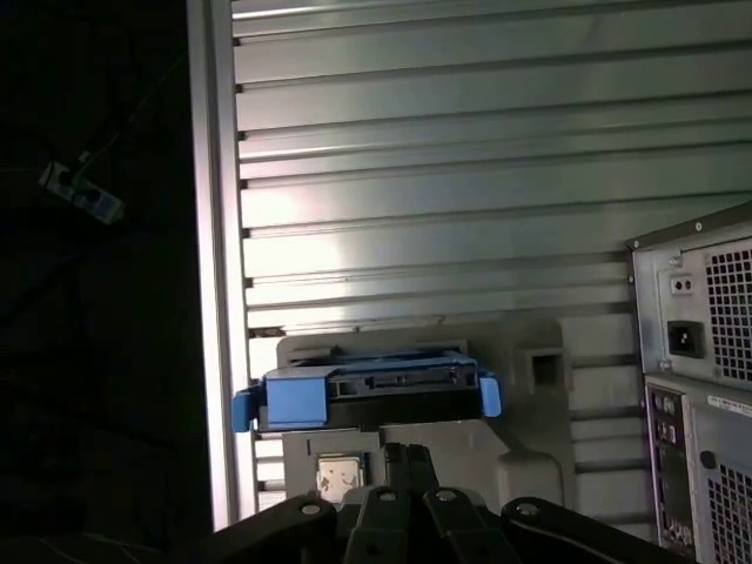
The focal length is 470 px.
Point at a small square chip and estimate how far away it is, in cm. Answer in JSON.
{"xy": [338, 476], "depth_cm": 33.7}
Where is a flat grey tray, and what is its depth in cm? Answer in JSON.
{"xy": [535, 410], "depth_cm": 35.0}
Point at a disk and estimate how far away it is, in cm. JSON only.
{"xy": [370, 393], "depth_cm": 20.6}
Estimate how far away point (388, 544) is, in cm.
8.6
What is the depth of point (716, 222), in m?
0.256
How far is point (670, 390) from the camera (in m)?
0.306
